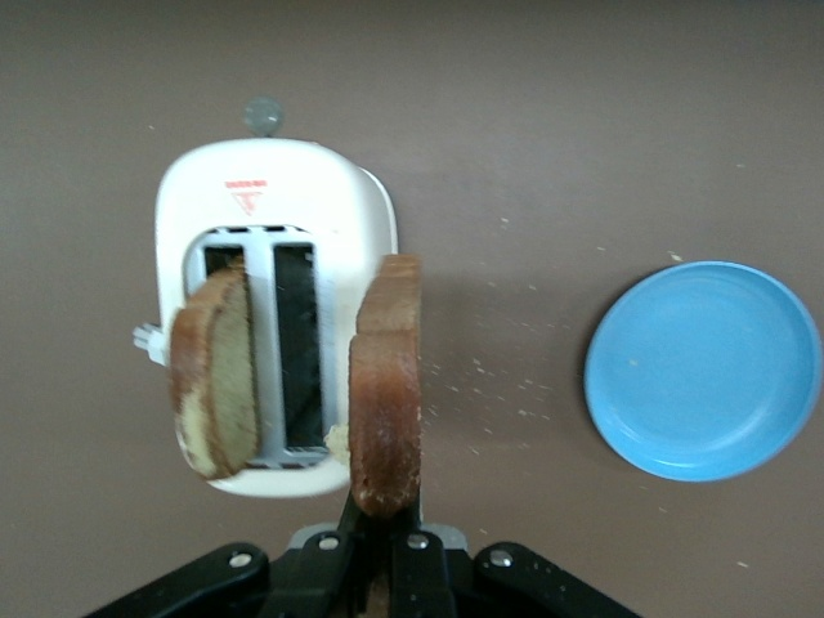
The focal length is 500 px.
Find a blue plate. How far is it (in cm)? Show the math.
Position in the image: (703, 371)
Edge pixels: (702, 262), (702, 480)
Size in the image = 480 - 262 = 218 px
Physical size: about 19.8 cm
Depth = focal length * physical size / size in the image = 500 * 19.8 / 218 = 45.4 cm
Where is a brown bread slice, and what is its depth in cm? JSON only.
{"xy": [386, 385], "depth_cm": 13.7}
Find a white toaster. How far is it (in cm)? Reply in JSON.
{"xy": [272, 206], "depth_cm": 28.2}
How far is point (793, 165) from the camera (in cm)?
42.3
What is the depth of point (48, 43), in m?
0.422
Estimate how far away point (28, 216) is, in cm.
44.8
